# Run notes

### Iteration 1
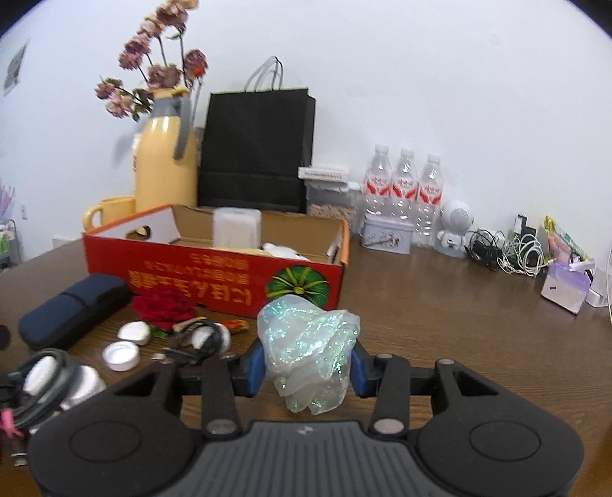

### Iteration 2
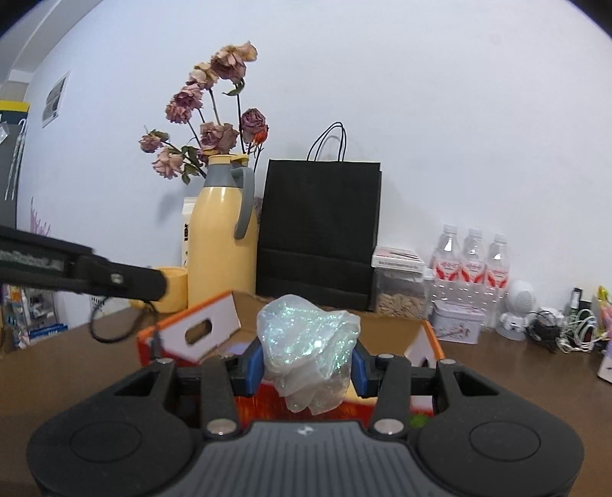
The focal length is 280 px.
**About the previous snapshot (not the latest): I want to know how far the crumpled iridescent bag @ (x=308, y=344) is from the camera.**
Depth: 0.119 m.

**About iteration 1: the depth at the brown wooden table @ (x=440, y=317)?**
Roughly 0.323 m from the viewpoint.


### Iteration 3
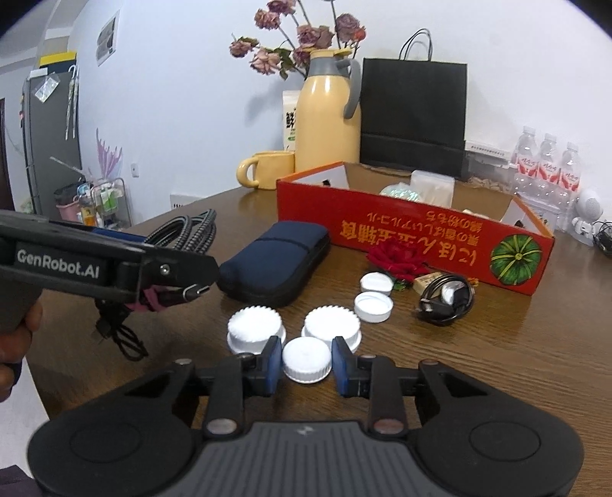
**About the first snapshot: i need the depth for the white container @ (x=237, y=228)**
The depth is 0.375 m.

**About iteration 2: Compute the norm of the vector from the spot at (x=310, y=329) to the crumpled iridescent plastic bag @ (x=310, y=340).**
I'd say 0.006 m.

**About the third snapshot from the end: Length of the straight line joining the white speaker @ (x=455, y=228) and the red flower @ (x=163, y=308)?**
0.614 m or so.

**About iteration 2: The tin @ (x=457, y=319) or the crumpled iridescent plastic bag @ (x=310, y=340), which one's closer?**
The crumpled iridescent plastic bag.

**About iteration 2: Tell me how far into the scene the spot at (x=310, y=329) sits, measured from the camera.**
Around 0.126 m.

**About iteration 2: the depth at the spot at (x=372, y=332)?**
It's about 0.426 m away.

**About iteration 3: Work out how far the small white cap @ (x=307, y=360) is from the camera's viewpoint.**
0.119 m.

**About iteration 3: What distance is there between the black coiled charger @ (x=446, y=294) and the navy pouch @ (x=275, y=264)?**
Estimated: 0.150 m.

